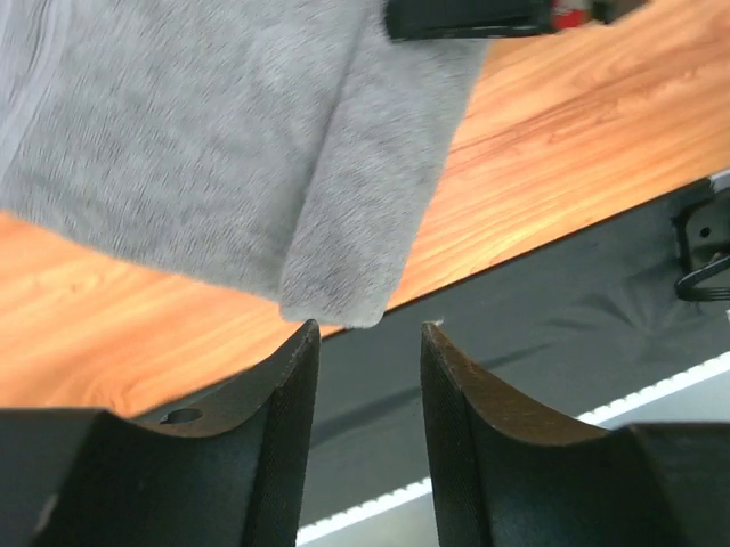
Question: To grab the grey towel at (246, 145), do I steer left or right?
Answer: left

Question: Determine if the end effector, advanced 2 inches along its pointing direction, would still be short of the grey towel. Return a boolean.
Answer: true

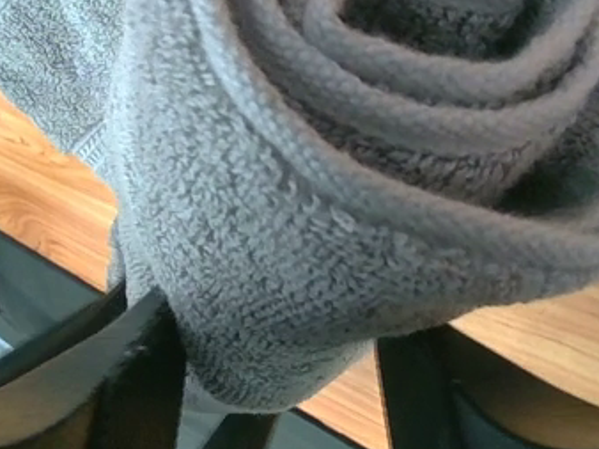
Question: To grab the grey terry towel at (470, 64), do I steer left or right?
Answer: right

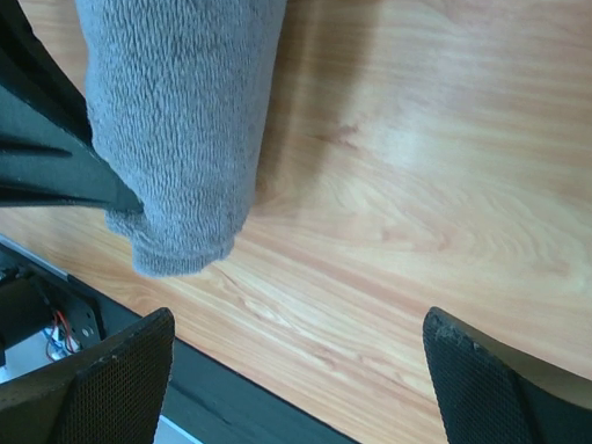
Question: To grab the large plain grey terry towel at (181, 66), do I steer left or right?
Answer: left

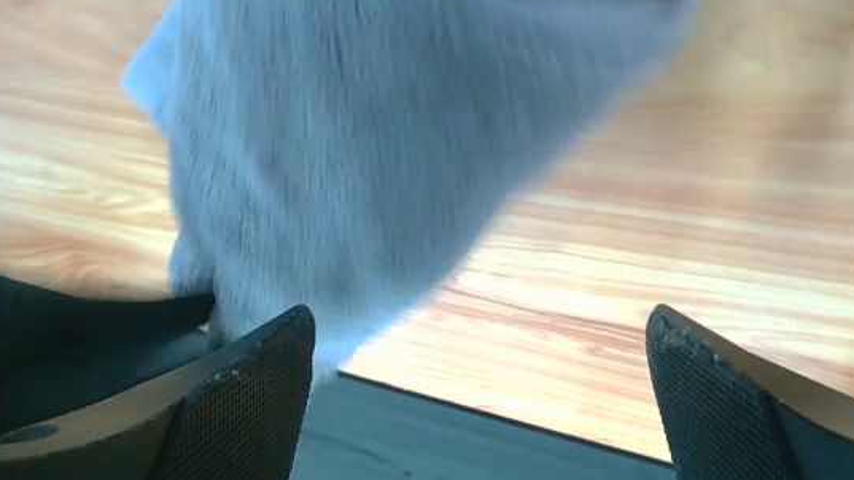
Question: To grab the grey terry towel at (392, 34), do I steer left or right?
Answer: left

